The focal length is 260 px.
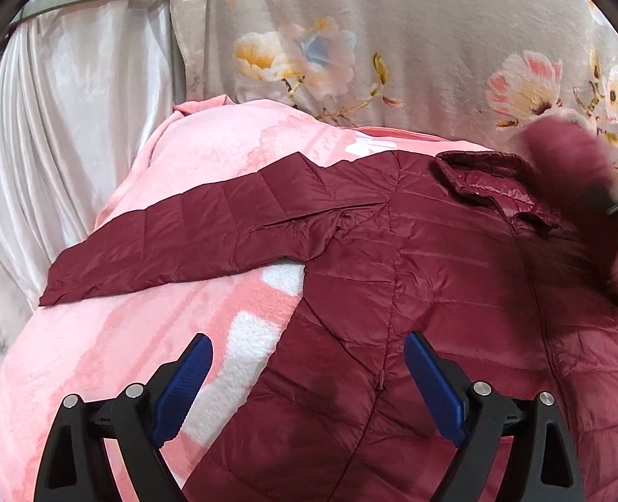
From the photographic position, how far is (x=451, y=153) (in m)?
0.359

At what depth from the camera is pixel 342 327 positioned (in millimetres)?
194

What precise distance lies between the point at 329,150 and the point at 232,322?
0.341m

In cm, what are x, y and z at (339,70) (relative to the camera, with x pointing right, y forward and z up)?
(6.2, 44.5, 38.0)

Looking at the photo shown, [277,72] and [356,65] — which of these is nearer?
[356,65]

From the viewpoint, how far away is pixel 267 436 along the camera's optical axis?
0.129 metres

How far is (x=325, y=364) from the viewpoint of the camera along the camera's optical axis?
17.0 centimetres

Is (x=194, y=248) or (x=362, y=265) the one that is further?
(x=194, y=248)

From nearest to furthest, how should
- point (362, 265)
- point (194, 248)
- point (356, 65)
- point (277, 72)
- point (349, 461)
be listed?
point (349, 461), point (362, 265), point (194, 248), point (356, 65), point (277, 72)

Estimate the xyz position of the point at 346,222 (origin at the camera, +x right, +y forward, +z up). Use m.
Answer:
(0.041, 0.283, 0.031)

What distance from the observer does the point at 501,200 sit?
0.328 metres

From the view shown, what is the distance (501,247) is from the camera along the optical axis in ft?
0.847

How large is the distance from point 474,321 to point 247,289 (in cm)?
20.6

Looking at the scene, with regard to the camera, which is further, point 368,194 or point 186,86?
point 186,86

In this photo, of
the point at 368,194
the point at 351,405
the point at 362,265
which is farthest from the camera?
the point at 368,194

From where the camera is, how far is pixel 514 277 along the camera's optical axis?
0.221 metres

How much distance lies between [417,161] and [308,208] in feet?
0.722

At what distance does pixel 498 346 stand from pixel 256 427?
0.196 m

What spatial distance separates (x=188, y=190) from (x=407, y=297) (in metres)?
0.320

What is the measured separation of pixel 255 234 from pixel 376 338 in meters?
0.164

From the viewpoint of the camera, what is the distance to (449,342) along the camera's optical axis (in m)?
0.172

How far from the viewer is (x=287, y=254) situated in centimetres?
25.2

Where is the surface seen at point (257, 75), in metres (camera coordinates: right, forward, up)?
(-0.118, 0.488, 0.405)
